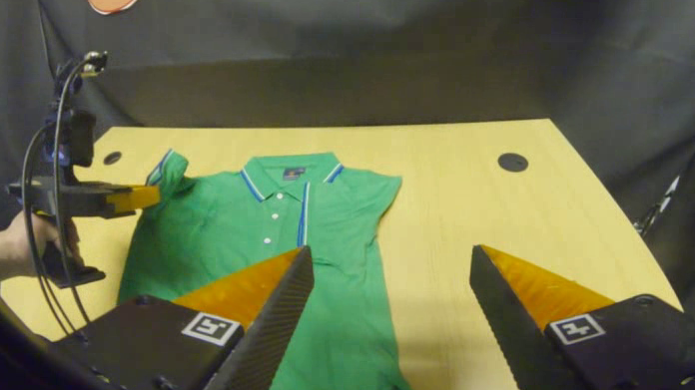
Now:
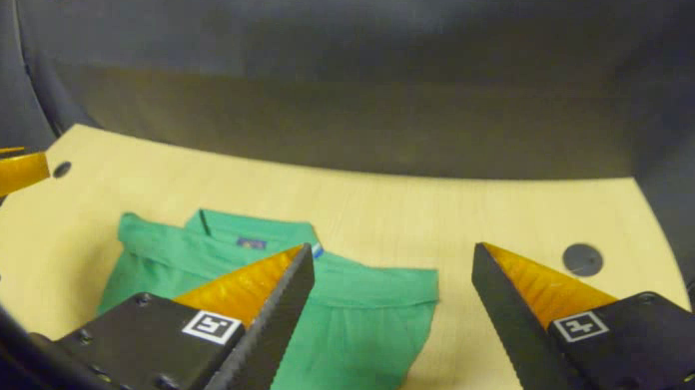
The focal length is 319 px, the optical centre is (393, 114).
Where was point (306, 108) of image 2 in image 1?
[327, 79]
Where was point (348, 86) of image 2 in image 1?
[353, 61]
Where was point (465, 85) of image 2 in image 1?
[417, 55]
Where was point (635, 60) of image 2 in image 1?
[513, 31]
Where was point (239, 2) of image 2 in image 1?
[289, 16]
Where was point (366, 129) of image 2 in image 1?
[364, 90]
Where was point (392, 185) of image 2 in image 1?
[382, 130]
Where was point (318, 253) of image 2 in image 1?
[341, 166]
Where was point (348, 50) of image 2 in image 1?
[354, 40]
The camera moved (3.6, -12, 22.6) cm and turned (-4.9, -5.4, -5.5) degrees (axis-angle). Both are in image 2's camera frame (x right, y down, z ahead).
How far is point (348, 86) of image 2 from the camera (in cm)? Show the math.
Same point in image 1: (353, 61)
Lens distortion: too large to triangulate
Depth ≈ 30.0 cm
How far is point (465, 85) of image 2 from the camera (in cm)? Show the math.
Same point in image 1: (417, 55)
Lens distortion: too large to triangulate
Depth ≈ 28.4 cm
